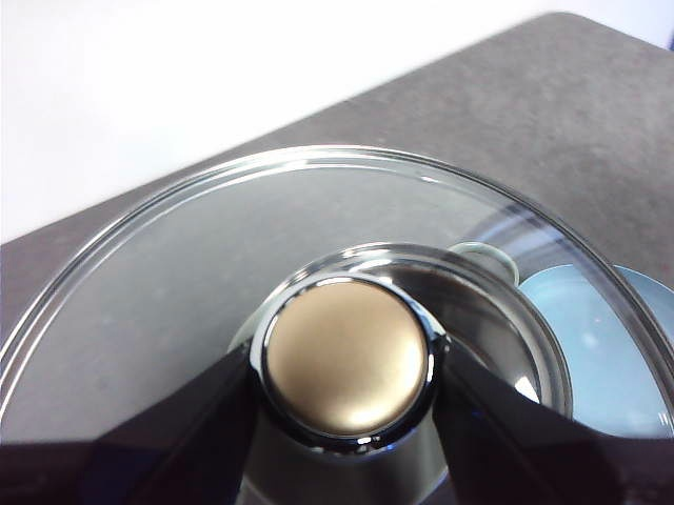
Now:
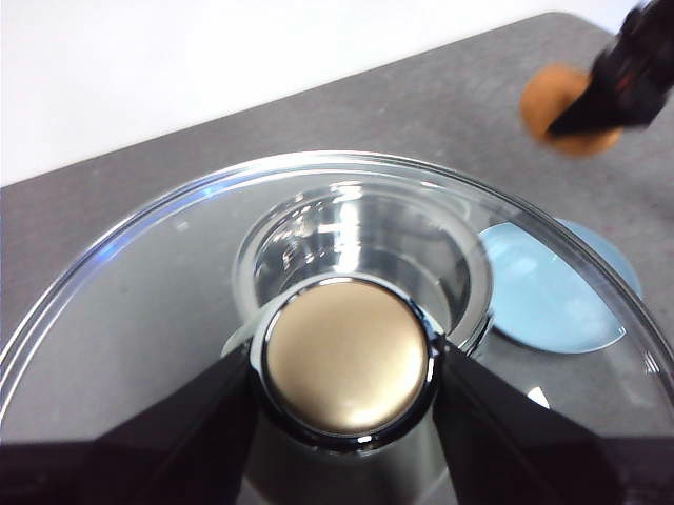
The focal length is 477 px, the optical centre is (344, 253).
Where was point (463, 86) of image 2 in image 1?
[469, 105]
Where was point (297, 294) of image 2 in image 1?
moved
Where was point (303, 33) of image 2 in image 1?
[287, 61]
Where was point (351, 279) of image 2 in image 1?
moved
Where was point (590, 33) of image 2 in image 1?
[597, 33]
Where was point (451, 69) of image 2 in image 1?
[452, 86]
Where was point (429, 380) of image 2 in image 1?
on the gripper
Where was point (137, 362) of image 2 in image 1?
hidden
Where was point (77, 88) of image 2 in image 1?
[33, 149]
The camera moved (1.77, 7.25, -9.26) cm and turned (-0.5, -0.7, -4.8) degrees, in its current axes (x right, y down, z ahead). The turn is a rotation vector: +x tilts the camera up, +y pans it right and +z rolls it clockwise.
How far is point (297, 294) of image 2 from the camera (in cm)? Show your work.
Same point in image 1: it moved, so can't triangulate
Depth by eye ≈ 11.1 cm
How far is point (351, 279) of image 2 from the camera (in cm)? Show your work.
Same point in image 1: it moved, so can't triangulate
Depth by eye ≈ 11.4 cm
